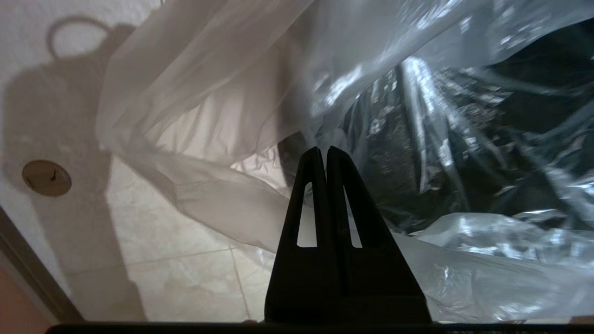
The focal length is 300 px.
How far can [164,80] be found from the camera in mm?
374

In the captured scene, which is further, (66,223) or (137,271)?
(137,271)

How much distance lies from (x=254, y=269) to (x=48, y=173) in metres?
0.360

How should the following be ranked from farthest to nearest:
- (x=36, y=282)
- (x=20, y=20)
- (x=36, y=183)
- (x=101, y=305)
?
(x=101, y=305), (x=36, y=282), (x=36, y=183), (x=20, y=20)

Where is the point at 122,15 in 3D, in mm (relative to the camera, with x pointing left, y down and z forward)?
(205, -186, 359)

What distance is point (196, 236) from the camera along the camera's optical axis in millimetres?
520

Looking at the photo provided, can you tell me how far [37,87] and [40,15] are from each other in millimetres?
87

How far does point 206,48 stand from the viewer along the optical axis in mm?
347

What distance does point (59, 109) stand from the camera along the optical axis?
0.398 metres

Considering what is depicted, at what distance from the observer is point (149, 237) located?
507 millimetres

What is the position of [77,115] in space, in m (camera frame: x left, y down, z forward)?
(0.290, -0.075, 0.403)

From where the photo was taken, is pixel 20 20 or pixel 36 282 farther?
pixel 36 282

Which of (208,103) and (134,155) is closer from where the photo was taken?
(208,103)

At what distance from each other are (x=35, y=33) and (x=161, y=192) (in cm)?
24.5

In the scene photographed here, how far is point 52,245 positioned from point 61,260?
0.032 meters

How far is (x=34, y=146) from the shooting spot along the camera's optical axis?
1.362 feet

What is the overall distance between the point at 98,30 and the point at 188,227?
30.6 cm

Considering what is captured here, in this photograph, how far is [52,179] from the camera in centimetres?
43.8

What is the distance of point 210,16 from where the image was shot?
1.138ft

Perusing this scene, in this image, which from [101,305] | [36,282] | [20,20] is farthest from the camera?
[101,305]

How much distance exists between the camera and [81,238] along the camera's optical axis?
1.615 ft

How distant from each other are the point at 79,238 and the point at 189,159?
0.824 ft

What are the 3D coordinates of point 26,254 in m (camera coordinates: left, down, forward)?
(0.427, 0.134, 0.482)
